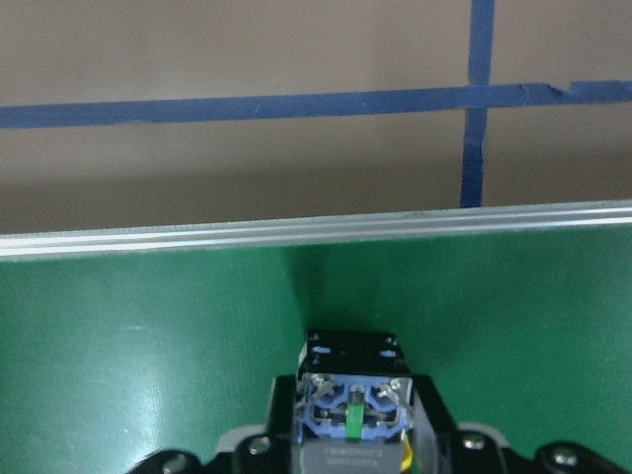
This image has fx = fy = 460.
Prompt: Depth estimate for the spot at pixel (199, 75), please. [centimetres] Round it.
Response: Its depth is about 20 centimetres.

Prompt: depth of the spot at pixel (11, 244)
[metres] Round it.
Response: The spot at pixel (11, 244) sits about 0.16 metres away.

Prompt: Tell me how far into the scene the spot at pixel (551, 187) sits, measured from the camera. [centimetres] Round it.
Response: The spot at pixel (551, 187) sits about 22 centimetres away.

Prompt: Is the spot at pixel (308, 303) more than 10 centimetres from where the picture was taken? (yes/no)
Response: Yes.

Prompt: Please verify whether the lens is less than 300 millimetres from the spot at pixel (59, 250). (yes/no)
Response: Yes.

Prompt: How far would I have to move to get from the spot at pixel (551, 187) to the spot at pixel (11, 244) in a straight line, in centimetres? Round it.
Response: That's roughly 23 centimetres.

